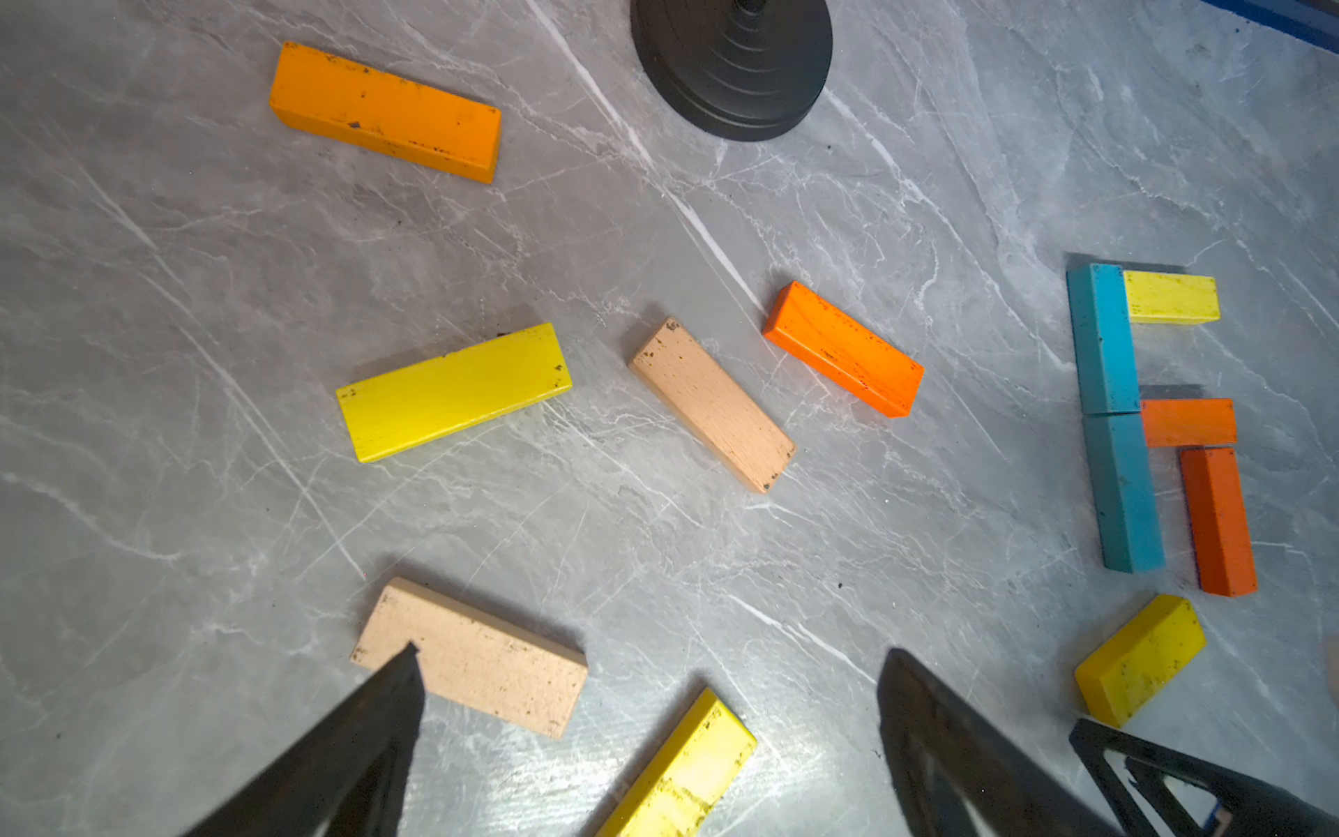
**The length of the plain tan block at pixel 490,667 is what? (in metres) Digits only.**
0.088

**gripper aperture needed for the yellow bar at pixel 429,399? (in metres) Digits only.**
0.029

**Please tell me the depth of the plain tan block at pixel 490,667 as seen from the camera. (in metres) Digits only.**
0.190

